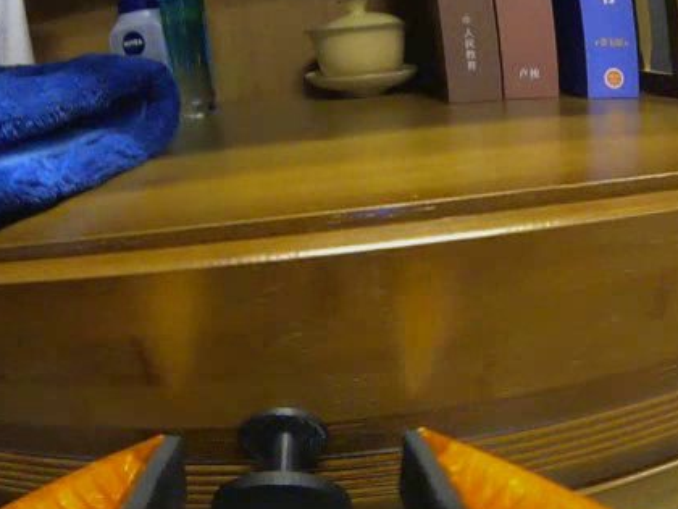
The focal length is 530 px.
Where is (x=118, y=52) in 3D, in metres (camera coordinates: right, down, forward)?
(-0.179, -0.190, 0.378)

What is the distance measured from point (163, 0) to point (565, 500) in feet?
1.322

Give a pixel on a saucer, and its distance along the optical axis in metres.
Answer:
[360, 81], 0.360 metres

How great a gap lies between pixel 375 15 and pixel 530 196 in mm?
285

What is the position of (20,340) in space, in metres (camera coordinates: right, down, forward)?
(-0.091, 0.030, 0.131)

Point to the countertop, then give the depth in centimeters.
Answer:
[470,157], 17.8 centimeters

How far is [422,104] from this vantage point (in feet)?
1.029

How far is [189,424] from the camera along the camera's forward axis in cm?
14.5

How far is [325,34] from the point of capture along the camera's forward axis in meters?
0.349

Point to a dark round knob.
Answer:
[281, 480]

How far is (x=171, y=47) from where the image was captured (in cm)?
35.5

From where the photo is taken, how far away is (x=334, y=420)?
0.146 metres

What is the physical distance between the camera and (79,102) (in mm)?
198

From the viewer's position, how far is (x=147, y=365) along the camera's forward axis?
0.136m

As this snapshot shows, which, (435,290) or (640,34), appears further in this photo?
(640,34)

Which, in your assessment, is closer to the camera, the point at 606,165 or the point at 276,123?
the point at 606,165

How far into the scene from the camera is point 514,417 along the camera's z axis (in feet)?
0.494

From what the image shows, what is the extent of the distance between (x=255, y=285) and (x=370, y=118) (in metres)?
0.180

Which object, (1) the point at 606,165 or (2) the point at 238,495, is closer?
(2) the point at 238,495

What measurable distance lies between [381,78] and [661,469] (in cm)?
32.6
